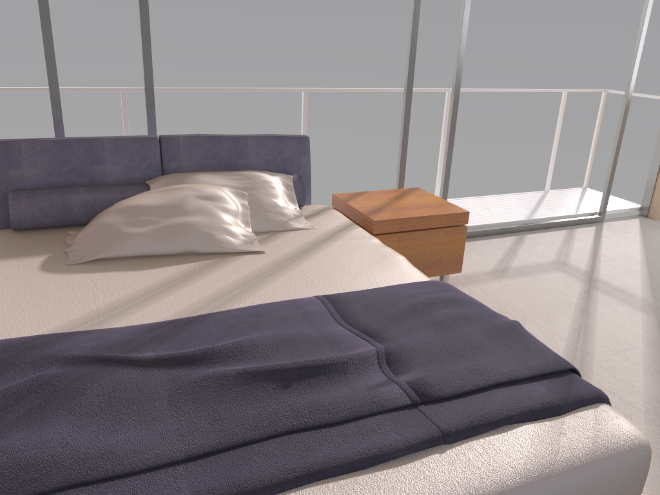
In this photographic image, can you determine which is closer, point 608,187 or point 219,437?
point 219,437

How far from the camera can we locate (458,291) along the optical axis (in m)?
2.24

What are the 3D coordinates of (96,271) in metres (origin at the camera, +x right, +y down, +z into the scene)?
(-0.93, 0.10, 2.29)

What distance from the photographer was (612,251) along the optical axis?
4.45 meters

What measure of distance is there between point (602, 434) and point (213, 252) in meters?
1.65

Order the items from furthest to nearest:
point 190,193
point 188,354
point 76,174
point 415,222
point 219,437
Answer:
1. point 415,222
2. point 76,174
3. point 190,193
4. point 188,354
5. point 219,437

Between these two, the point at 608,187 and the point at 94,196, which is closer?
the point at 94,196

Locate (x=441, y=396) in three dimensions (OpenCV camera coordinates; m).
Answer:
(0.30, 0.40, 1.55)

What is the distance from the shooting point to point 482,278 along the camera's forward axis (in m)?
3.83

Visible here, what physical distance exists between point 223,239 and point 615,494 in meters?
1.74

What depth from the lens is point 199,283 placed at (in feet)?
7.30

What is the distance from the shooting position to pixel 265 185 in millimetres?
2958

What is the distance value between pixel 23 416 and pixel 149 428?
32cm

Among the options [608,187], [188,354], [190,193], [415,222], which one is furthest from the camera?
[608,187]

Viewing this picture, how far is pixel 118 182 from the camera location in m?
2.92

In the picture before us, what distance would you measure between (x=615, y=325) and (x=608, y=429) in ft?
6.54

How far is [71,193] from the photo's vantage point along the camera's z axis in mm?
2690

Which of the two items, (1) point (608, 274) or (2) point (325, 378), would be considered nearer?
(2) point (325, 378)

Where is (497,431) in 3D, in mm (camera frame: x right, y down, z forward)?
(429, 472, 1465)

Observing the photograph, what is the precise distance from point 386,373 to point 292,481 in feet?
1.56

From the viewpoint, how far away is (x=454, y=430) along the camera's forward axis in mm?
1423

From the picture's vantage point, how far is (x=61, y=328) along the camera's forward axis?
185 cm

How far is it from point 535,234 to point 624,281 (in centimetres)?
97
